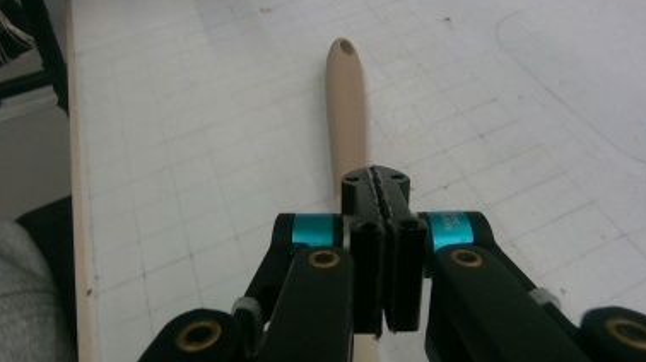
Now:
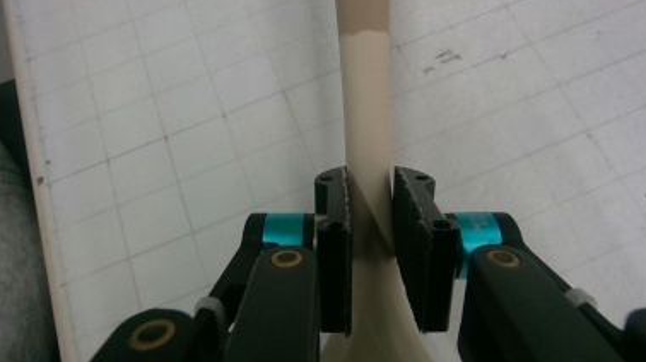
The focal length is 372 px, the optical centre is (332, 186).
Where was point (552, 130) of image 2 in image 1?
hidden
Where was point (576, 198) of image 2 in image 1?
hidden
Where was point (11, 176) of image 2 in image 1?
[51, 298]
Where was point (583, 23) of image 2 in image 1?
[500, 161]
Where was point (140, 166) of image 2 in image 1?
[170, 284]
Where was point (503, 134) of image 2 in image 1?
hidden
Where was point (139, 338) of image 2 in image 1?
on the gripper
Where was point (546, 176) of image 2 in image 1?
hidden
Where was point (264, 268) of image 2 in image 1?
on the gripper
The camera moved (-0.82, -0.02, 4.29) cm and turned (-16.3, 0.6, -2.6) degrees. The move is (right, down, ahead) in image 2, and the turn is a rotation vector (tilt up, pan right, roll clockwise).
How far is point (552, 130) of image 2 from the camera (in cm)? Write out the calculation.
In image 1: hidden, so can't triangulate
Depth ~ 12.9 cm
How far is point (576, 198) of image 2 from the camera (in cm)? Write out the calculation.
In image 1: hidden, so can't triangulate
Depth ~ 12.2 cm
